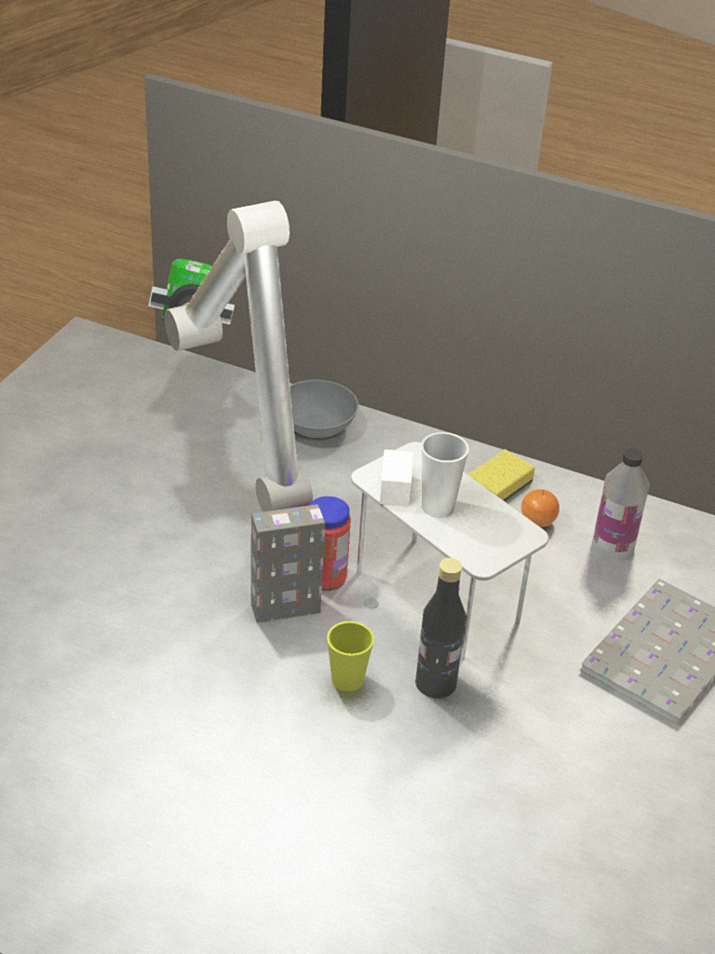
Distance of the cup @ (x=441, y=472) from the lens?
(A) 8.12 m
(B) 2.01 m
(C) 16.31 m
(D) 4.04 m
B
I want to know how far the box @ (x=287, y=563) is from the camera.
(A) 2.09 m
(B) 3.17 m
A
does the point at (x=678, y=666) exceed 3 m in distance from the camera
(A) Yes
(B) No
B
Can you tell me whether the point at (x=462, y=541) or the point at (x=177, y=268) is closer to the camera?
(A) the point at (x=462, y=541)
(B) the point at (x=177, y=268)
A
